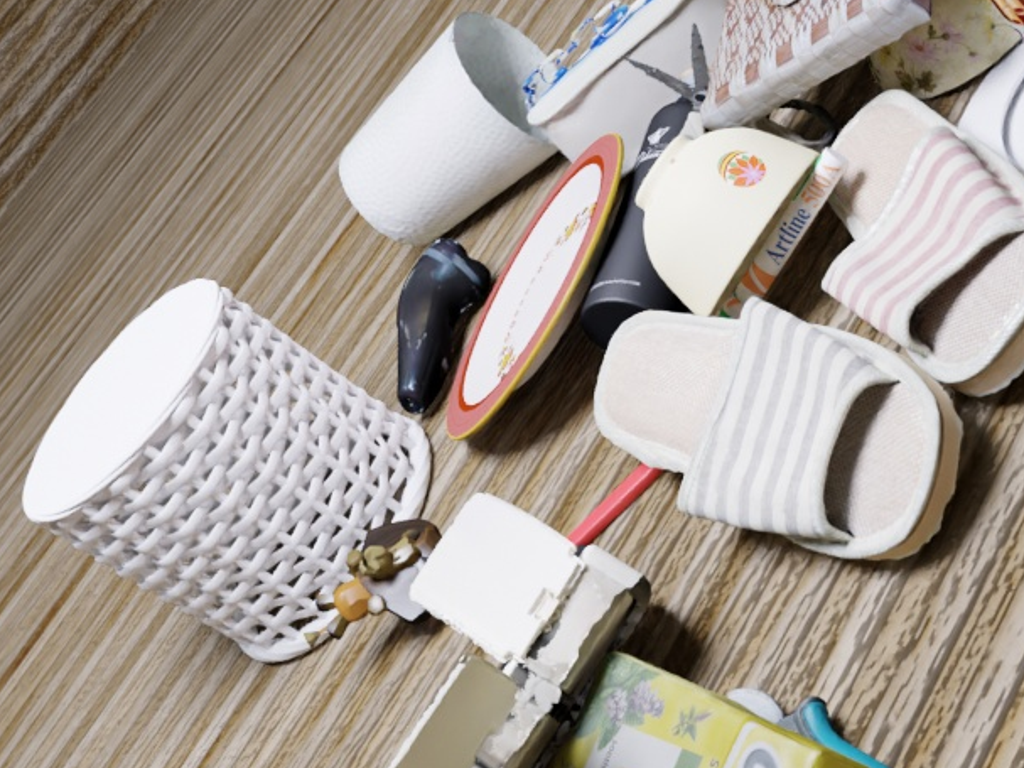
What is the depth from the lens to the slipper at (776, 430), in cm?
78.9
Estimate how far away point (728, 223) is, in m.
0.86
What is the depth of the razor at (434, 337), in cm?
113.6
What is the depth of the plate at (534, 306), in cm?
103.9
